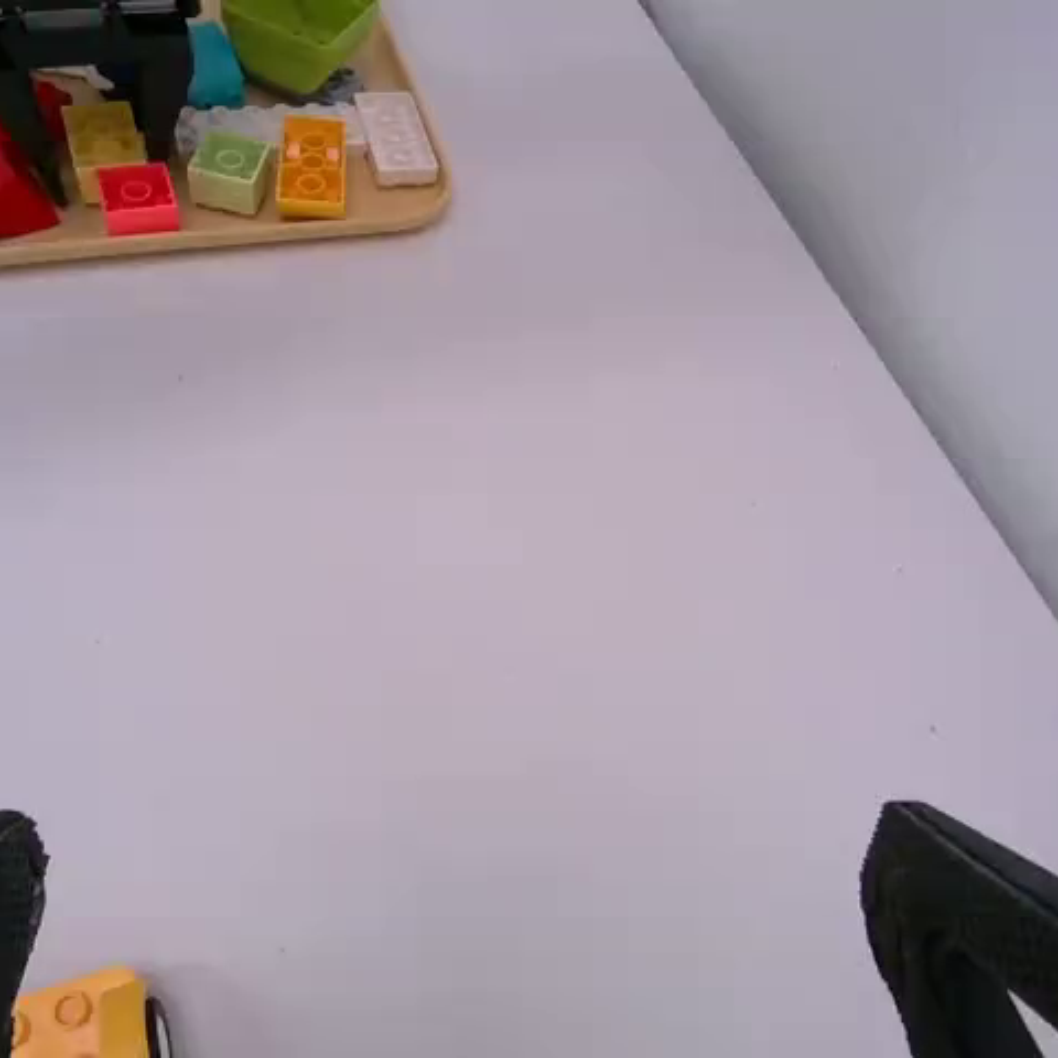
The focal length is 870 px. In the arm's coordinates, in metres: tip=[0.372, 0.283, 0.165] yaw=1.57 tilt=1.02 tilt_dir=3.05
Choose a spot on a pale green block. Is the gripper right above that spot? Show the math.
Pale green block: pixel (228, 175)
Going straight down, the gripper lands at: (365, 1002)
Error right in the image ≈ -0.084 m
Error up in the image ≈ 0.344 m
Image right, in the arm's axes = (cos(yaw), sin(yaw)) = (cos(1.57), sin(1.57)) = (0.001, 1.000)
Image up, in the arm's axes = (-sin(yaw), cos(yaw)) = (-1.000, 0.001)
Move = error right × image right + error up × image up = -0.084 × (0.001, 1.000) + 0.344 × (-1.000, 0.001) = (-0.344, -0.084) m
Goal = tip + move = (0.372, 0.283) + (-0.344, -0.084) = (0.028, 0.199) m
Distance to move = √((-0.344)² + (-0.084)²) = 0.354 m
Lined up (within 0.02 m)? 0.354 ≥ 0.02, so no
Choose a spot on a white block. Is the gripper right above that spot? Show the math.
White block: pixel (397, 137)
Going straight down, the gripper lands at: (365, 1002)
Error right in the image ≈ -0.005 m, ignoring height (the point only appears right of the landing spot because of the viewpoint)
Error up in the image ≈ 0.402 m
Image right, in the arm's axes = (cos(yaw), sin(yaw)) = (cos(1.57), sin(1.57)) = (0.001, 1.000)
Image up, in the arm's axes = (-sin(yaw), cos(yaw)) = (-1.000, 0.001)
Move = error right × image right + error up × image up = -0.005 × (0.001, 1.000) + 0.402 × (-1.000, 0.001) = (-0.402, -0.005) m
Goal = tip + move = (0.372, 0.283) + (-0.402, -0.005) = (-0.030, 0.278) m
Distance to move = √((-0.402)² + (-0.005)²) = 0.402 m
Lined up (within 0.02 m)? 0.402 ≥ 0.02, so no
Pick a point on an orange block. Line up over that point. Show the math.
Orange block: pixel (314, 168)
Going straight down, the gripper lands at: (365, 1002)
Error right in the image ≈ -0.045 m
Error up in the image ≈ 0.355 m
Image right, in the arm's axes = (cos(yaw), sin(yaw)) = (cos(1.57), sin(1.57)) = (0.001, 1.000)
Image up, in the arm's axes = (-sin(yaw), cos(yaw)) = (-1.000, 0.001)
Move = error right × image right + error up × image up = -0.045 × (0.001, 1.000) + 0.355 × (-1.000, 0.001) = (-0.355, -0.045) m
Goal = tip + move = (0.372, 0.283) + (-0.355, -0.045) = (0.017, 0.238) m
Distance to move = √((-0.355)² + (-0.045)²) = 0.358 m
Lined up before moving (within 0.02 m)? 0.358 ≥ 0.02, so no
